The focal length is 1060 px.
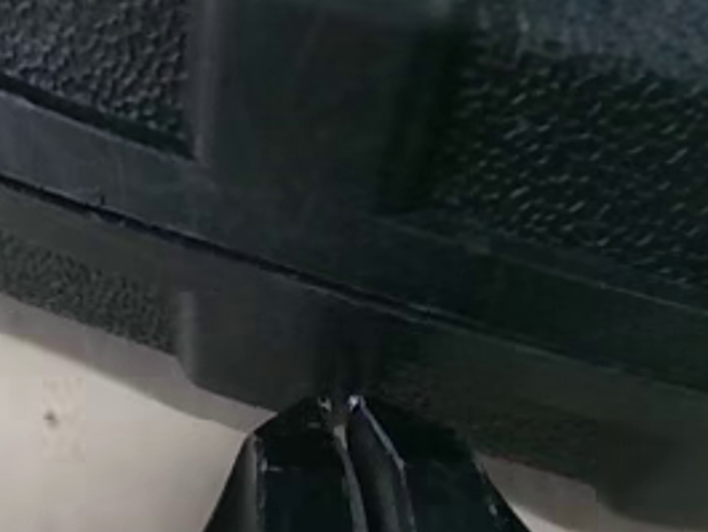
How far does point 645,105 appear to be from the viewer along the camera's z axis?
2.69 inches

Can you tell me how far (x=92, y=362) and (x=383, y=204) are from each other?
0.146 feet

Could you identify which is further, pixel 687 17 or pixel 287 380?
pixel 287 380

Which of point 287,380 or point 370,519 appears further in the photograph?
point 287,380

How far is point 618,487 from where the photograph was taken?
102mm

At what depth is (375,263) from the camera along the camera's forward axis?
0.265 feet

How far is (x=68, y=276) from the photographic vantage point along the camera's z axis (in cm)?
10.0

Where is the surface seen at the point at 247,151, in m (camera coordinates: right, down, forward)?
(-0.008, -0.008, 0.078)

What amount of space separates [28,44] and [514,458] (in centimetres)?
6.0

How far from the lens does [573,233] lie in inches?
3.01

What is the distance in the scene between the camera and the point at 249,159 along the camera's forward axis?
78 mm

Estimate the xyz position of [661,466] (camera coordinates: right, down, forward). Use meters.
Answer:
(0.028, 0.018, 0.097)

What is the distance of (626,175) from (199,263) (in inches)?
1.39

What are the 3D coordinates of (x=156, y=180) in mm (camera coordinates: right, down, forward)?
(-16, -7, 83)

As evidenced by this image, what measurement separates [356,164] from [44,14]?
0.03 m

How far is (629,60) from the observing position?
6.7cm

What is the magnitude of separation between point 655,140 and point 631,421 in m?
0.03

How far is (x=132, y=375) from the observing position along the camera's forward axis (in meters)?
0.11

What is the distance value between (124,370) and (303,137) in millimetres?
44

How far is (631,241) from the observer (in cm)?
7.6
